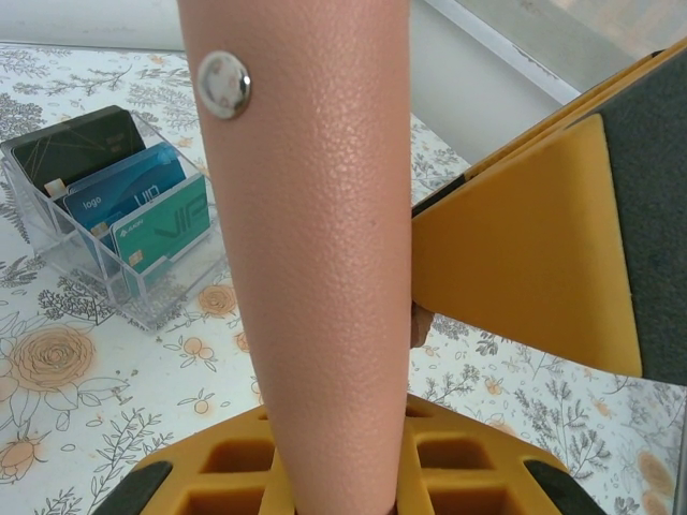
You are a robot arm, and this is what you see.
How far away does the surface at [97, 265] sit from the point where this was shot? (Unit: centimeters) Maybe 25.4 cm.
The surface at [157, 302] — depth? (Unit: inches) Maybe 11.4 in.
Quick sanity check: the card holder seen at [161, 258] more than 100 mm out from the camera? yes
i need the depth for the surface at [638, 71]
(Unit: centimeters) The surface at [638, 71] sits about 7.6 cm away.
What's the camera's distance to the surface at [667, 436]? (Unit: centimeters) I'd say 44.0 cm.
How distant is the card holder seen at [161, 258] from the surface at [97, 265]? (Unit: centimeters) I get 3.7 cm.
